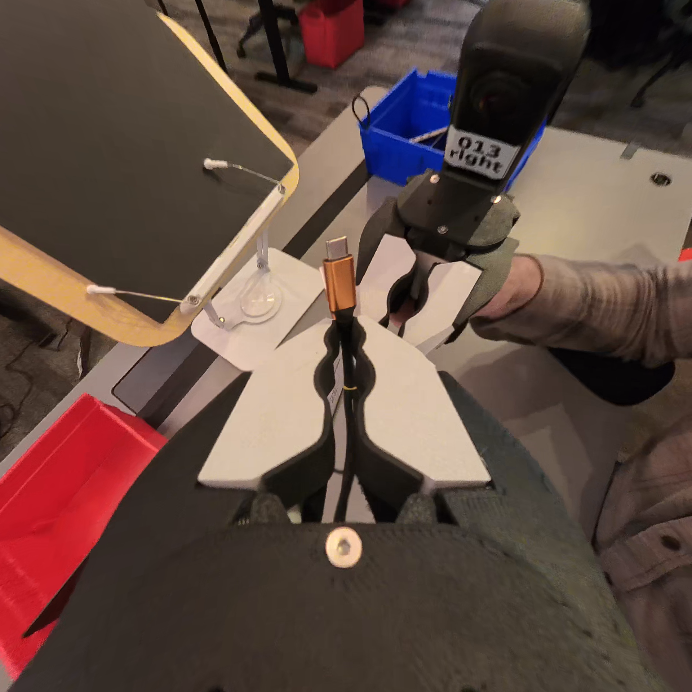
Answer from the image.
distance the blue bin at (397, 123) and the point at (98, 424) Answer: The distance from the blue bin at (397, 123) to the point at (98, 424) is 31.4 inches.
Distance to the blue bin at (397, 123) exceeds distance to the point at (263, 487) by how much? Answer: Subtracting the depth of the point at (263, 487) from that of the blue bin at (397, 123) gives 22.9 inches.
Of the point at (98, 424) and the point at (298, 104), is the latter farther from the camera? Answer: Yes.
